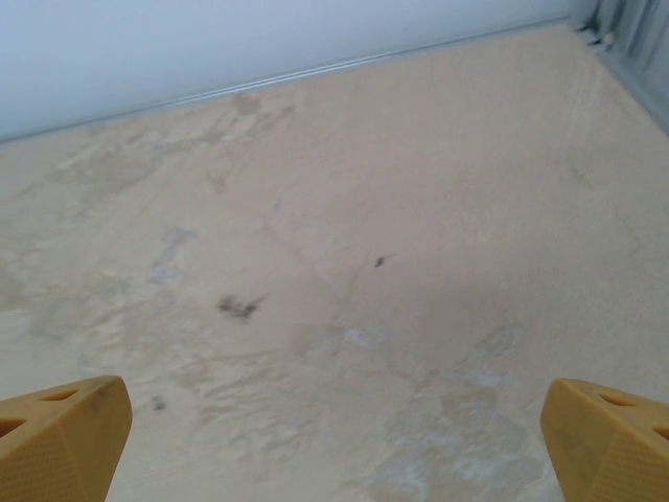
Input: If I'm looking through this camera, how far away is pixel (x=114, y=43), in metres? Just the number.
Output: 0.486
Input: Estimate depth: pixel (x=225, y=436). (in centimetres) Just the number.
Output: 22.6
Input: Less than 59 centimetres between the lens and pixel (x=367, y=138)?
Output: yes
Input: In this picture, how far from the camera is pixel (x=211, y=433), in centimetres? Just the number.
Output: 22.8
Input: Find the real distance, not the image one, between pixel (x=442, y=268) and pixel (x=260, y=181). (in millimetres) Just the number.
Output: 172
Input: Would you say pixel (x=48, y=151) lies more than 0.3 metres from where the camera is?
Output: yes
